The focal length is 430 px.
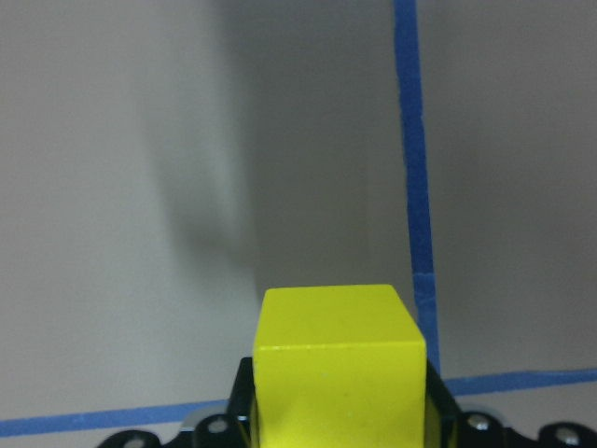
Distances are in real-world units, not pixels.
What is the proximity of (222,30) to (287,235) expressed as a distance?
92mm

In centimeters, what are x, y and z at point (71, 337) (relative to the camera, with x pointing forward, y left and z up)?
(21.0, 11.2, -5.4)

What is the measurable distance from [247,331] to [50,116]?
0.13 meters

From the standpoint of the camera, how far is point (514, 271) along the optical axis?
199 millimetres

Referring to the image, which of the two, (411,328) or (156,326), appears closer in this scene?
(411,328)

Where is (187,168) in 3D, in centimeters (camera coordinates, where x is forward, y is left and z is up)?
(19.3, 5.1, 2.6)

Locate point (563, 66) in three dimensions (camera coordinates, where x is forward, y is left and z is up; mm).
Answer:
(181, -110, 67)

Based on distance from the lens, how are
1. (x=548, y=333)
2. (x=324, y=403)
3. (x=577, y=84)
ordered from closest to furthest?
(x=324, y=403), (x=577, y=84), (x=548, y=333)

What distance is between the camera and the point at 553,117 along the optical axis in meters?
0.18

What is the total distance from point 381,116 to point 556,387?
0.16 m

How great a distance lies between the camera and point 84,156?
0.632 ft

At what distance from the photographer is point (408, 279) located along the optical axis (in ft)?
0.66

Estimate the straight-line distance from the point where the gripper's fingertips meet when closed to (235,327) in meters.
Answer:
0.07

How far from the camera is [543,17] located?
0.18 metres

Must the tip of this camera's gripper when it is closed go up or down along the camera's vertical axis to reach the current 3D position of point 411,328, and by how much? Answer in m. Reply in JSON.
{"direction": "up", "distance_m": 0.026}

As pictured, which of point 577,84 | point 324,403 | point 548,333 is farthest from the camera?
point 548,333

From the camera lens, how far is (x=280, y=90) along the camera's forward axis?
185mm

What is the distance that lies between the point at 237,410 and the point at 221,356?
0.307ft

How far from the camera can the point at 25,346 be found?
212 millimetres

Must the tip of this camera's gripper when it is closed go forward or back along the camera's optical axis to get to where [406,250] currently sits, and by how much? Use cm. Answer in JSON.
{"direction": "forward", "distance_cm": 3.8}

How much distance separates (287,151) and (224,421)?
0.377 ft

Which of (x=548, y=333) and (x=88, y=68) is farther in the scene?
(x=548, y=333)

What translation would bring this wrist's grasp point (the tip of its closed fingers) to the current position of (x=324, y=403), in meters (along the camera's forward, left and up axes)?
(-0.035, 0.006, 0.006)

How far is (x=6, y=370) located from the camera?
21.5 cm

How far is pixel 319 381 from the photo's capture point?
0.12 meters

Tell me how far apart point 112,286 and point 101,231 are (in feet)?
0.09

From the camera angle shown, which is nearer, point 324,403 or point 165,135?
point 324,403
